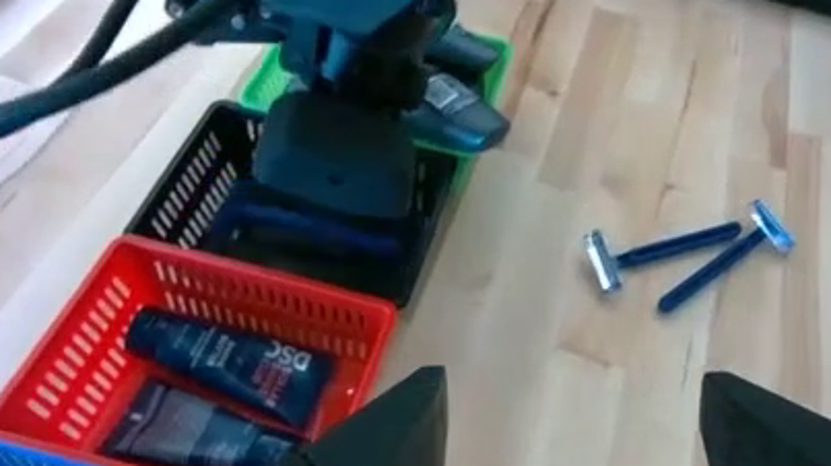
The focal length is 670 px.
- How far do the fingertips need to slide left or right to match up with the red basket near (77, 349)? [meters]
- 0.238 m to the left
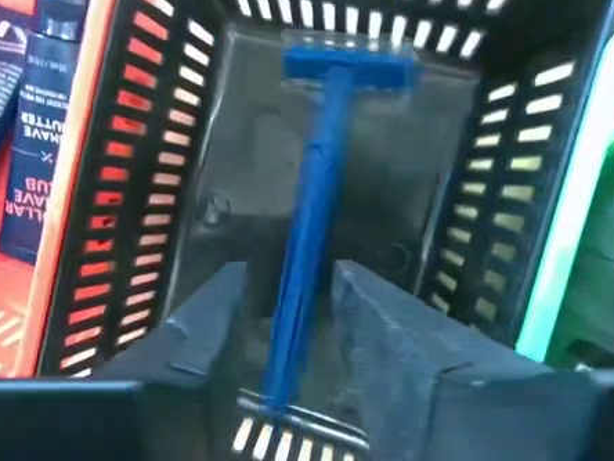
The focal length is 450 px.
- How far do the fingertips need to slide left or right to match up with the black basket near (535, 143)? [meters]
- 0.053 m to the right
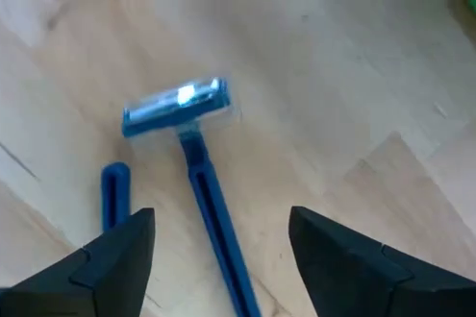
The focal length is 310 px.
- How far do the fingertips need to slide left or right to match up with the handle? [meters]
- 0.044 m to the left
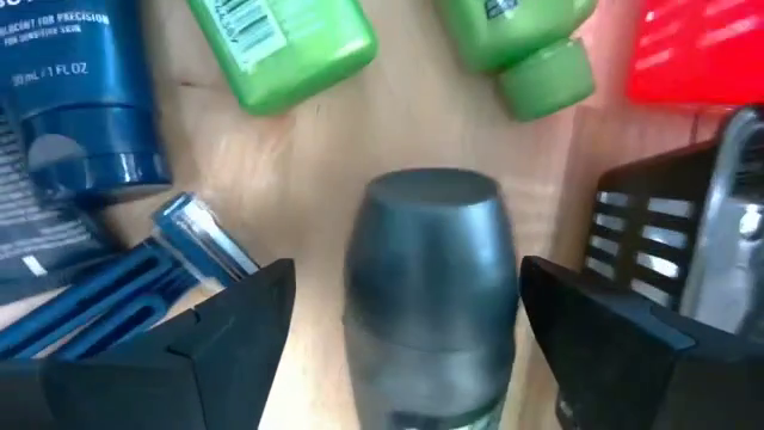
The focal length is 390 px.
- How far do the fingertips need to slide left or right to match up with the dark blue tube near (72, 108)? [meters]
- 0.081 m to the left
